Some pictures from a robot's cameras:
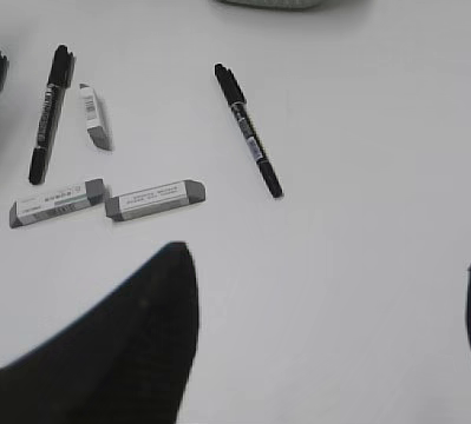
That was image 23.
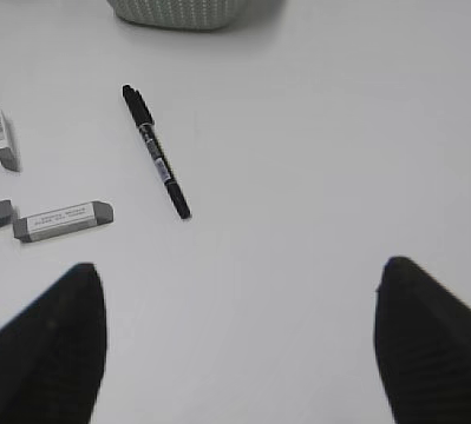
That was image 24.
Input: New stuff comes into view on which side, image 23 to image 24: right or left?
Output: right
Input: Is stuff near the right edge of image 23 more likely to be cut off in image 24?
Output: no
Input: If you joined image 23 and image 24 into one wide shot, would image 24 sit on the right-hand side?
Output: yes
